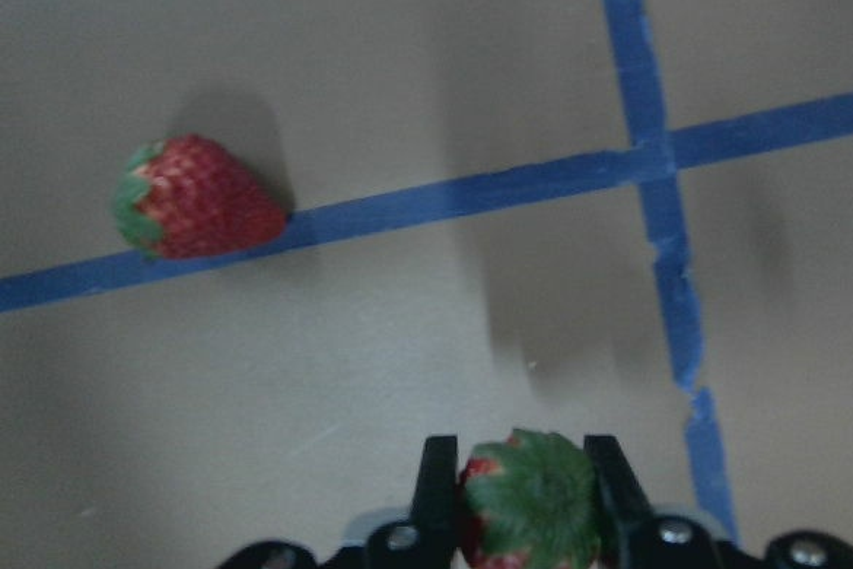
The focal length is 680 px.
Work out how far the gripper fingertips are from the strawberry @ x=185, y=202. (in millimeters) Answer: Roughly 100 mm.
